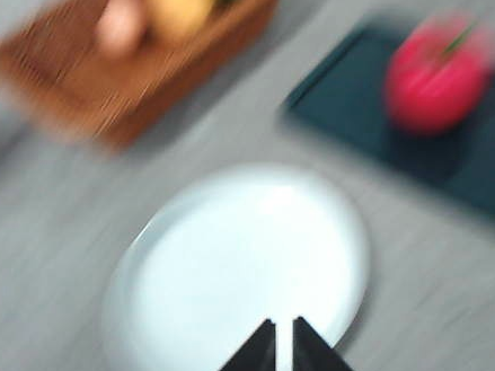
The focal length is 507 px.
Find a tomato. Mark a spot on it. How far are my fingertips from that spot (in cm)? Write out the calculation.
Where the fingertips would meet: at (285, 334), depth: about 12.3 cm
Tomato: at (435, 73), depth: about 40.4 cm
Ahead = object depth - fingertip depth = 40.4 - 12.3 = 28.1 cm
Right of the fingertips: about 12.1 cm
Down from the fingertips: about -14.0 cm
Total distance = sqrt(ahead^2 + right^2 + down^2) = sqrt(28.1^2 + 12.1^2 + (-14.0)^2) = 33.6 cm
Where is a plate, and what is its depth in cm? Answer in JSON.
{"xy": [239, 269], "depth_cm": 39.8}
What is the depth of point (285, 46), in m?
0.558
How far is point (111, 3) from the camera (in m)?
0.547
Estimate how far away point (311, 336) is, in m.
0.110
